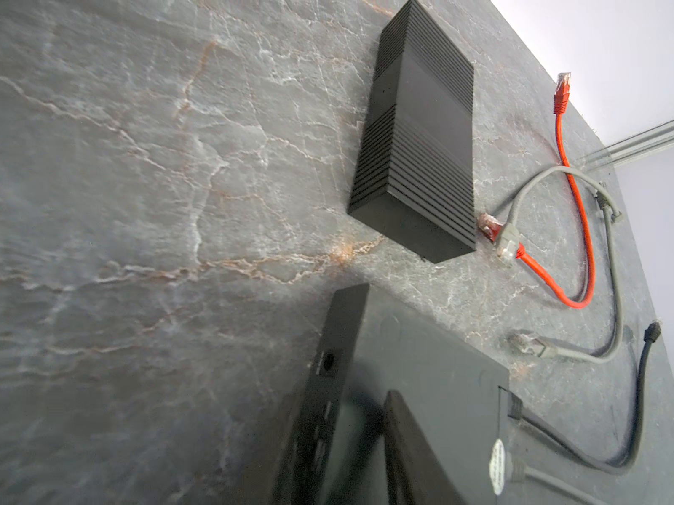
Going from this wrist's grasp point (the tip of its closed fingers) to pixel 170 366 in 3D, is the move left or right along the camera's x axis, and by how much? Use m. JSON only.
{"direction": "left", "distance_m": 0.051}

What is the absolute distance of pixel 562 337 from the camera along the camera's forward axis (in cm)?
25.4

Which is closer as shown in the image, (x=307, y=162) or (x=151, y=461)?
(x=151, y=461)

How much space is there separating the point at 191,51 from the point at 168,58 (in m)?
0.010

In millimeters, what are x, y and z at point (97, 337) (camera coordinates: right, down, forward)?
(-67, 22, 80)

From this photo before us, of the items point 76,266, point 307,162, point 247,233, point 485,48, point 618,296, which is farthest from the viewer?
point 618,296

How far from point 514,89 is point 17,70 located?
1.352 feet

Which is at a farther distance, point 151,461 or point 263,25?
point 263,25

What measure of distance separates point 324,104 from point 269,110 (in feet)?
0.110

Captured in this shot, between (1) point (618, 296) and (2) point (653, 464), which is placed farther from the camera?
(1) point (618, 296)

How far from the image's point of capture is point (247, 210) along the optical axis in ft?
0.371

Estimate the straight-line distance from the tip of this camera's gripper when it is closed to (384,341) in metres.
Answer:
0.028

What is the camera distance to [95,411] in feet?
0.253

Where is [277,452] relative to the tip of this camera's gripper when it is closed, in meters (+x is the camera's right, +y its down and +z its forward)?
(-0.020, 0.016, 0.005)

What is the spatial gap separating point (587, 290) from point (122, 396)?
15.94 inches

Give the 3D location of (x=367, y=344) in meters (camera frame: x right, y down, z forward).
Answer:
(0.010, 0.029, 0.098)

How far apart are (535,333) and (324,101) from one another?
0.745 feet

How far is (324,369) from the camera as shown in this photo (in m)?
0.105

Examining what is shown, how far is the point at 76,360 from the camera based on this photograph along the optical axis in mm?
77

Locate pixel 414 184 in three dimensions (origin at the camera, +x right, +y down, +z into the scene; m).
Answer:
(0.036, -0.030, 0.133)

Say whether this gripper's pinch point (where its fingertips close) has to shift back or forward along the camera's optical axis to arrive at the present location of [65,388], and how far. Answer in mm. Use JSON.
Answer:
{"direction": "back", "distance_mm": 20}

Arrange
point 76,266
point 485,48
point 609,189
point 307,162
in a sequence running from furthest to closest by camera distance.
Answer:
point 609,189 > point 485,48 > point 307,162 > point 76,266

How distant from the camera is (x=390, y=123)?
13.7cm

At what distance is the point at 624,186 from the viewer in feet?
2.018

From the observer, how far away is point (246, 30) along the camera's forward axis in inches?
5.16

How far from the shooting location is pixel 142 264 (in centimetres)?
9.0

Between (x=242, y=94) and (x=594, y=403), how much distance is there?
36.8 cm
